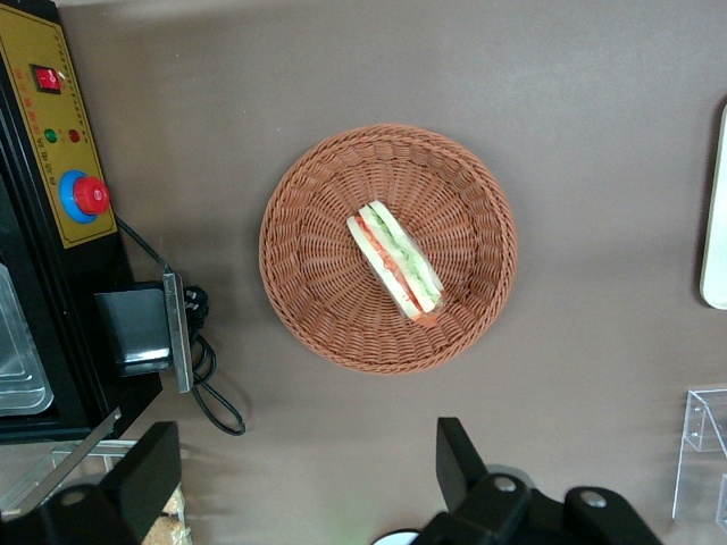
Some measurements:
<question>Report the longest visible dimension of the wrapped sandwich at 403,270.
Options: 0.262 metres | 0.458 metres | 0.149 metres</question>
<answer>0.149 metres</answer>
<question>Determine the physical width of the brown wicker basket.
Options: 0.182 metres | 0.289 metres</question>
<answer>0.289 metres</answer>
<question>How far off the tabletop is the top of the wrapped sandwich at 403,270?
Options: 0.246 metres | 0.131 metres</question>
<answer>0.131 metres</answer>
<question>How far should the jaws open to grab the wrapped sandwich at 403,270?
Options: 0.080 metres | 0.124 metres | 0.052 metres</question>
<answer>0.052 metres</answer>
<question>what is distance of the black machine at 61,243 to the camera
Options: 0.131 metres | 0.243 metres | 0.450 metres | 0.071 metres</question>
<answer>0.450 metres</answer>
